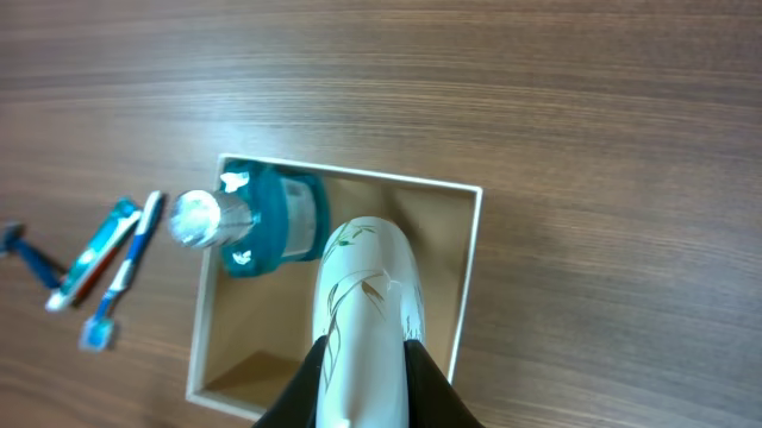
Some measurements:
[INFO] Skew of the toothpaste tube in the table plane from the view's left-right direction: 52°
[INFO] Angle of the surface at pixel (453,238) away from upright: 89°
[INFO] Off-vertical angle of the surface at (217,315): 1°
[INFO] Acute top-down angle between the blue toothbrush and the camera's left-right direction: 58°
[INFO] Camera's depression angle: 79°
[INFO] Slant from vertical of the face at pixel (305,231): 0°
